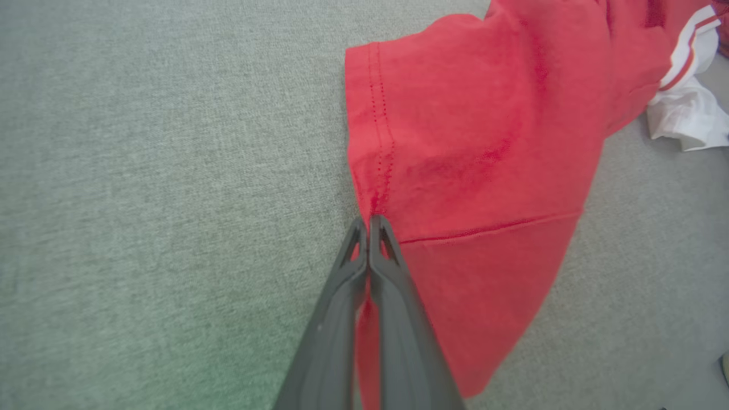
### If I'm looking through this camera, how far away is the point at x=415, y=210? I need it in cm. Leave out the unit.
12.1

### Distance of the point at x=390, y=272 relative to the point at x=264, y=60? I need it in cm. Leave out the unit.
13.9

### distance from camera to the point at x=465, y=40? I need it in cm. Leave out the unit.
13.8

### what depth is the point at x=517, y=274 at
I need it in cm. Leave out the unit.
12.0

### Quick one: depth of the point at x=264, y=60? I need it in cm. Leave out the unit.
14.9

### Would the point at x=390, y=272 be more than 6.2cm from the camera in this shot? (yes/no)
Yes.

